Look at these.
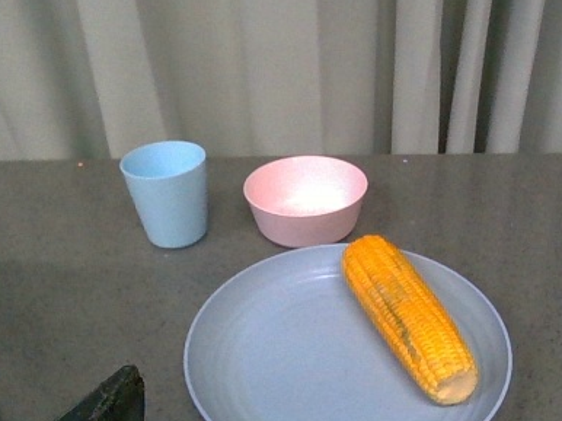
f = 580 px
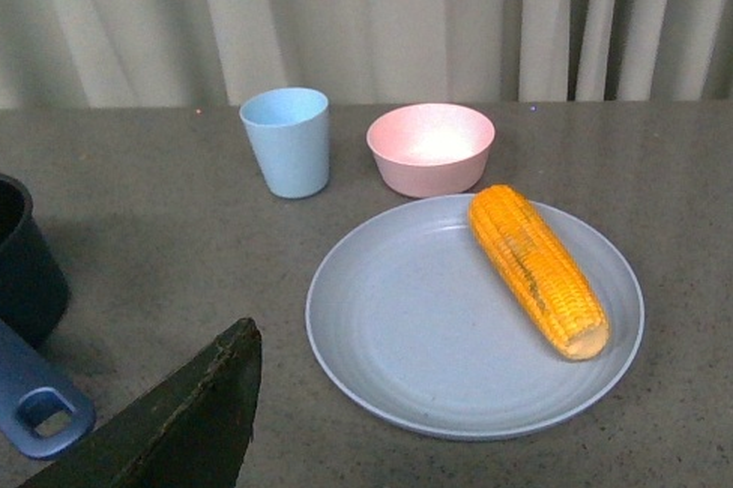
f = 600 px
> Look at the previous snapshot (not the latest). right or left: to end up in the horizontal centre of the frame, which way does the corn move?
left
